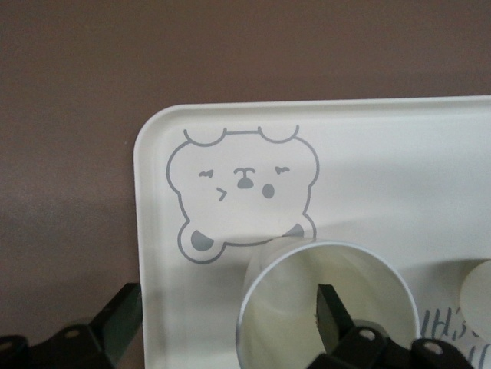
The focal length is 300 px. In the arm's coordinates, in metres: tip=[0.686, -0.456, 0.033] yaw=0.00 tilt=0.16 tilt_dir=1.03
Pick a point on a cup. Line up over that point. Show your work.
Cup: pixel (277, 334)
Going straight down, the gripper lands at: (228, 282)
Offset right in the image ≈ 0.031 m
Offset up in the image ≈ -0.032 m
Image right, in the arm's axes = (cos(yaw), sin(yaw)) = (cos(0.00), sin(0.00)) = (1.000, 0.000)
Image up, in the arm's axes = (-sin(yaw), cos(yaw)) = (0.000, 1.000)
Move = offset right × image right + offset up × image up = 0.031 × (1.000, 0.000) + (-0.032) × (0.000, 1.000) = (0.031, -0.032) m
New position = tip + move = (0.686, -0.456) + (0.031, -0.032) = (0.717, -0.488) m
Distance to move = √(0.031² + (-0.032)²) = 0.045 m
Lined up to begin with (within 0.02 m)? 0.045 ≥ 0.02, so no
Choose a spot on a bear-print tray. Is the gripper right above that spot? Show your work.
Bear-print tray: pixel (386, 176)
Going straight down, the gripper lands at: (228, 282)
Offset right in the image ≈ 0.112 m
Offset up in the image ≈ 0.071 m
Image right, in the arm's axes = (cos(yaw), sin(yaw)) = (cos(0.00), sin(0.00)) = (1.000, 0.000)
Image up, in the arm's axes = (-sin(yaw), cos(yaw)) = (0.000, 1.000)
Move = offset right × image right + offset up × image up = 0.112 × (1.000, 0.000) + 0.071 × (0.000, 1.000) = (0.112, 0.071) m
New position = tip + move = (0.686, -0.456) + (0.112, 0.071) = (0.798, -0.385) m
Distance to move = √(0.112² + 0.071²) = 0.133 m
Lined up (within 0.02 m)? 0.133 ≥ 0.02, so no
